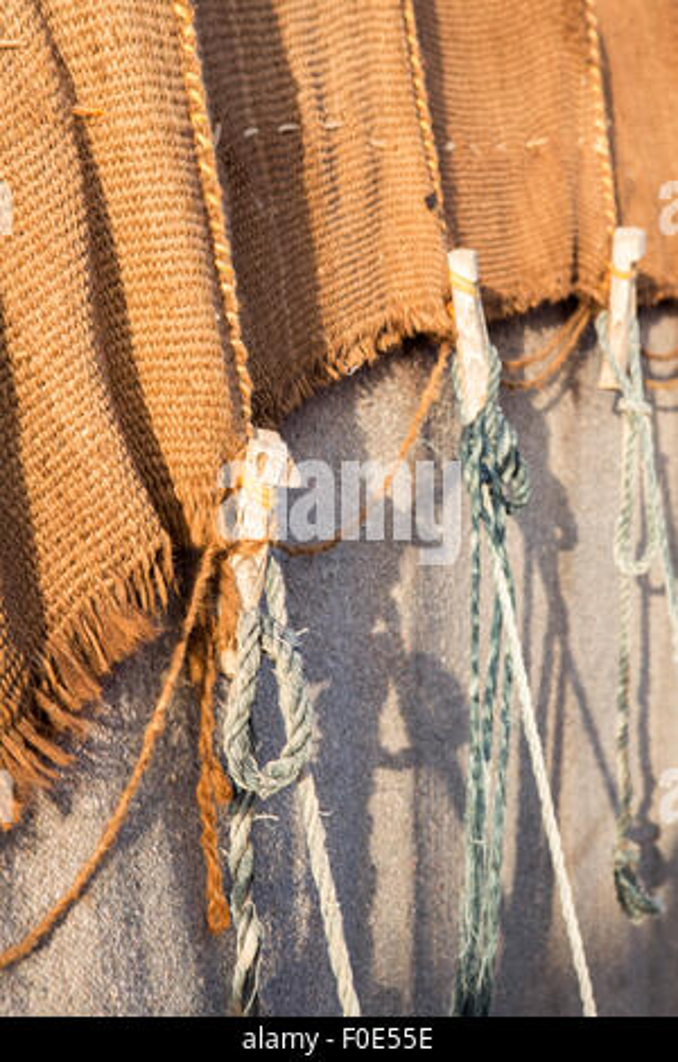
With the gripper opened to 2 cm, will the rope knot @ (288, 688) fit between the fingers? True or false? Answer: false
The length of the rope knot @ (288, 688) is what? Answer: 12.2 cm
The rope knot @ (288, 688) vs the white rope @ (543, 794), which is nearer the lens? Answer: the rope knot
